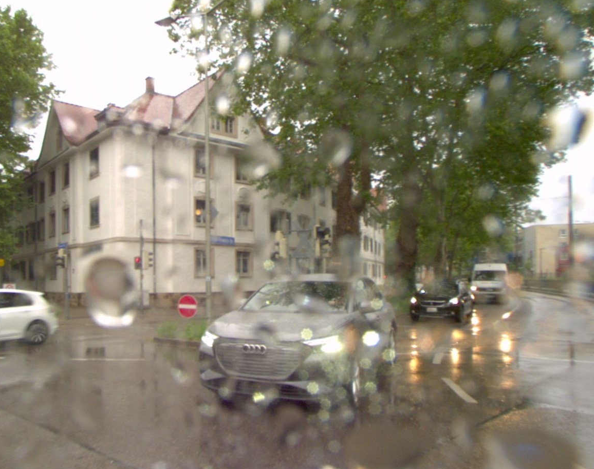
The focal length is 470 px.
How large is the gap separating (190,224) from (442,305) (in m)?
14.3

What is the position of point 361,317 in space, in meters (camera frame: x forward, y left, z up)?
(6.49, -0.78, -1.12)

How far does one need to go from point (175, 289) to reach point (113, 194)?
633 cm

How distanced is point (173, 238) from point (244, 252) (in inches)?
216

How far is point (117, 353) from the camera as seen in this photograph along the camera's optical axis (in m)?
23.2

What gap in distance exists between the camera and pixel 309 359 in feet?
17.2

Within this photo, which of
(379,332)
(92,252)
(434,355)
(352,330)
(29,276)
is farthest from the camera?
(29,276)

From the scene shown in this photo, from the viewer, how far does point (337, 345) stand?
5349 mm

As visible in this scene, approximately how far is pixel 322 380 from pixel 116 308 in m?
20.8

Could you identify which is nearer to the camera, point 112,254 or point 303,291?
point 303,291

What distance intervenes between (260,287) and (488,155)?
46.3 feet

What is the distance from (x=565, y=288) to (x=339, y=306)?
1864 inches

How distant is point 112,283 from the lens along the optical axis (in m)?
23.9

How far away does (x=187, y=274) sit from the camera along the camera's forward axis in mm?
26322

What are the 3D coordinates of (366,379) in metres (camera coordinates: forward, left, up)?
(6.19, -0.81, -1.86)

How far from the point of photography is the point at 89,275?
26.1m

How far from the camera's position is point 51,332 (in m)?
10.8

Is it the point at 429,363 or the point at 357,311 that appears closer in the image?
the point at 357,311

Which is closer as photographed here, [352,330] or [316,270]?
[352,330]

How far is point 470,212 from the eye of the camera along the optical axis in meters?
42.2

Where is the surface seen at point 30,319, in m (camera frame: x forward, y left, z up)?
(10.29, 6.59, -2.05)

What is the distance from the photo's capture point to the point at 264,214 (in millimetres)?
31149

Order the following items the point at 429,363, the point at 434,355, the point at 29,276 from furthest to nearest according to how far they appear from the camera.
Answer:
the point at 29,276 → the point at 434,355 → the point at 429,363
